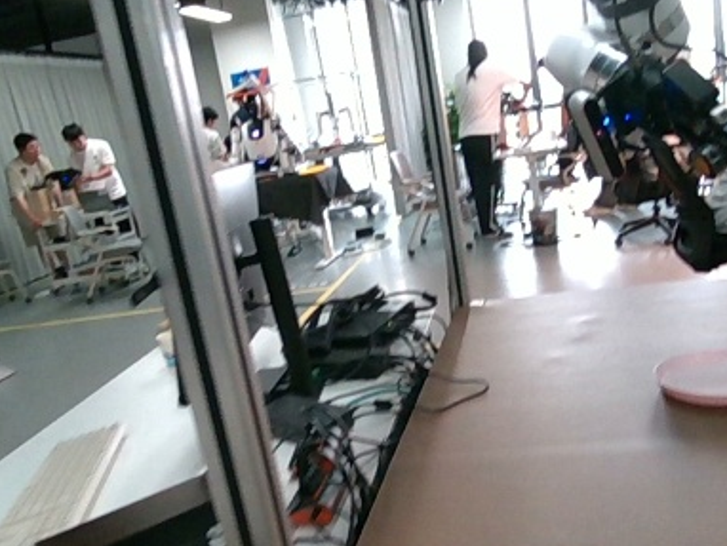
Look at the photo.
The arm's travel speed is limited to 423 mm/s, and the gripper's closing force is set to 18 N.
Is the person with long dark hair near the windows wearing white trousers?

No, that person is wearing black trousers.

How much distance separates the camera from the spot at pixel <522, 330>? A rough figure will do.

Depth: 1.5 m.

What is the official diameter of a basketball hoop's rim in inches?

The official inside diameter of a basketball hoop's rim is 18 inches.

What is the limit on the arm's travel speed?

The arm's travel speed is limited to 423 mm/s.

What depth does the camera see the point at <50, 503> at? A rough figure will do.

It's about 1.1 m away.

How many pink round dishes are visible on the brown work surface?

There is one pink round dish on the brown work surface.

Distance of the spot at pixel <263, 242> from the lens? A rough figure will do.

Somewhere near 1.3 m.

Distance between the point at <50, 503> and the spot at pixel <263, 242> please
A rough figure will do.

0.5 m

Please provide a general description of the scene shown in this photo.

The photo shows a bright indoor workspace with a brown work surface in the foreground and part of a robotic arm at the upper right. Electronic equipment and tangled cables lie beside a metal frame, and several people are standing among chairs and tables in the background. Large windows let in daylight at the rear of the room.

